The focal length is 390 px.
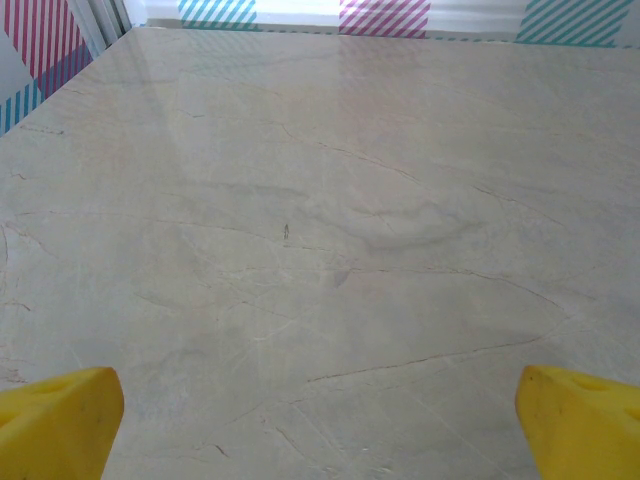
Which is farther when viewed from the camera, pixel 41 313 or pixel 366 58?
pixel 366 58

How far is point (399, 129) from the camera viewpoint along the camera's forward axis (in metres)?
0.272

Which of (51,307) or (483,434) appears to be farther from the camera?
(51,307)

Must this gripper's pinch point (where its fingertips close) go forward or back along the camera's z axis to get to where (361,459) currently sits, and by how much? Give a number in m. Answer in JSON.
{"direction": "forward", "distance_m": 0.045}

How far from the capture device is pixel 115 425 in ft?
0.305

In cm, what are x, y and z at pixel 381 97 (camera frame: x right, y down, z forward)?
(5.2, -11.1, 30.1)

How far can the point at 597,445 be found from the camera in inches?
2.71

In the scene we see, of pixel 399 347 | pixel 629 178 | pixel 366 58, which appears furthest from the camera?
pixel 366 58

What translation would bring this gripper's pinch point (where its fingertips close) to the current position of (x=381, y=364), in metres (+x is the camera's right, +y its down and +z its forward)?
(0.027, 0.015, 0.068)

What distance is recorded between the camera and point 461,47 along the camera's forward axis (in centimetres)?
35.8

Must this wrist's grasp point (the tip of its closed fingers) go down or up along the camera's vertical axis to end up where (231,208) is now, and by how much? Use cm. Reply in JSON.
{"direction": "up", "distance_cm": 5.4}

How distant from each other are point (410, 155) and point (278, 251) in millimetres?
112

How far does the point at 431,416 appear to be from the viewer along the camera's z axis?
147 mm

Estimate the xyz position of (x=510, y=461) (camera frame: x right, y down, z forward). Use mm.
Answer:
(69, 77, 136)

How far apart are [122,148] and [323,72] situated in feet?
0.567

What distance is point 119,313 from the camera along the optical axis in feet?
0.591

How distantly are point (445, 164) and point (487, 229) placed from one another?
0.186ft

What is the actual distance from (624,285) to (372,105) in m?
0.194

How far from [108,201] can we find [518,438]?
23.6 cm

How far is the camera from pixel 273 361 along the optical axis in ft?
0.535

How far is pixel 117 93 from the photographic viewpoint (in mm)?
317

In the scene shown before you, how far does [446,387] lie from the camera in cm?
15.4

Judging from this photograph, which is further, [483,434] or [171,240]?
[171,240]

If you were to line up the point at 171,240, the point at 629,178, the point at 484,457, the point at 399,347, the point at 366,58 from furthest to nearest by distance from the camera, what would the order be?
1. the point at 366,58
2. the point at 629,178
3. the point at 171,240
4. the point at 399,347
5. the point at 484,457

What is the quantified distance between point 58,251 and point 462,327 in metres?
0.206

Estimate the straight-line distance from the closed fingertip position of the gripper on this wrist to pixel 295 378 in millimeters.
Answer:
69

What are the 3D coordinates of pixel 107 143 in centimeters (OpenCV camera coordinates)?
(-14.3, -6.8, 27.0)
